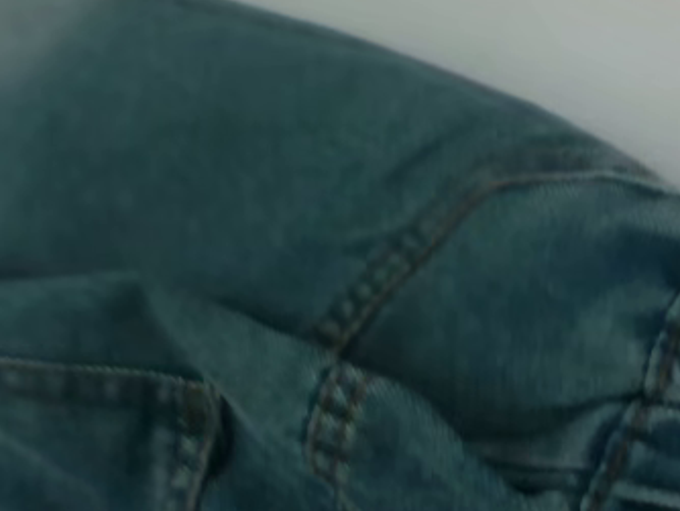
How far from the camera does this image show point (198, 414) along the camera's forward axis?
28.8 cm

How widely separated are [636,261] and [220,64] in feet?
0.465

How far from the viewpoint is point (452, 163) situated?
28.9 centimetres

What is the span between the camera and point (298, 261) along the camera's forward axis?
0.301 meters

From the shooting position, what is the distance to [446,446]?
9.50 inches

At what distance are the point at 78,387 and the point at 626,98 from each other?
0.509 ft

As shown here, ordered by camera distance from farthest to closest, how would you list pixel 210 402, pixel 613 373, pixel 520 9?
pixel 520 9, pixel 210 402, pixel 613 373

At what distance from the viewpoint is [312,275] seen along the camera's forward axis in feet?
0.976

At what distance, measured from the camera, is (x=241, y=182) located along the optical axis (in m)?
0.321

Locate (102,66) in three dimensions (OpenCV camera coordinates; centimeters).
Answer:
(-6.8, -5.4, 36.0)

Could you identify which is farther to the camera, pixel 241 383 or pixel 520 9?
pixel 520 9

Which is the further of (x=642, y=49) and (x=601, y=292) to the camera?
(x=642, y=49)

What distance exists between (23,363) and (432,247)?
0.337ft

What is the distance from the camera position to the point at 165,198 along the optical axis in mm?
328

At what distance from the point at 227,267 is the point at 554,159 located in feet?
0.285

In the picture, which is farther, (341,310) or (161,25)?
(161,25)

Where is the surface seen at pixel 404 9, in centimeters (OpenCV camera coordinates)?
(1.8, -6.9, 35.4)

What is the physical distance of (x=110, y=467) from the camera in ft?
0.958

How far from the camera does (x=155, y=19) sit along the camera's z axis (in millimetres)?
363

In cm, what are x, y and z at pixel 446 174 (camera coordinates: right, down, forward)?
(2.5, -1.9, 28.9)

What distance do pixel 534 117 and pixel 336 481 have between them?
97 millimetres

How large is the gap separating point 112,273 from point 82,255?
32 millimetres

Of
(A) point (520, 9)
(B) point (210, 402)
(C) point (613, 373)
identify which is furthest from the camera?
(A) point (520, 9)
